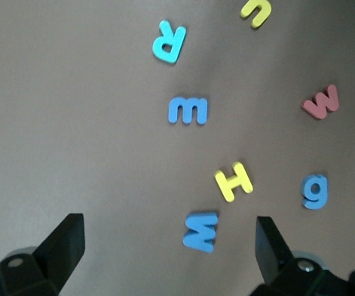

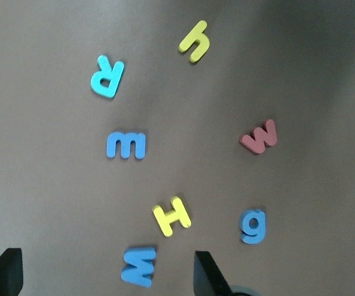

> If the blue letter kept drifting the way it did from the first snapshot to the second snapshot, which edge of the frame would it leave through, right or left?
left
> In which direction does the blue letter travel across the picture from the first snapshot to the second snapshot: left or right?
left
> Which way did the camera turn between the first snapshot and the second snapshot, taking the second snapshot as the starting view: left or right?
left
